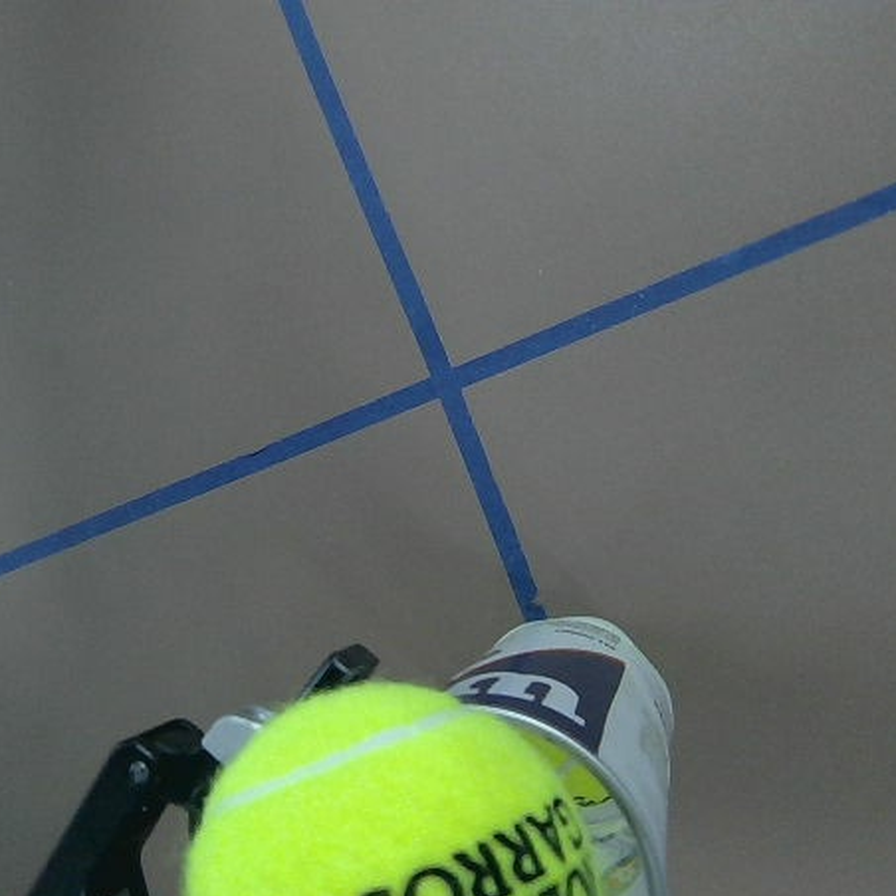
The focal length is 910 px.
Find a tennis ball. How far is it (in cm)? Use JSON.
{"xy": [385, 817], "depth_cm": 12.4}
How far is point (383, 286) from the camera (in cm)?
41.4
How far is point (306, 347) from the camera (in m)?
0.425
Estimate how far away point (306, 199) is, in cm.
42.5
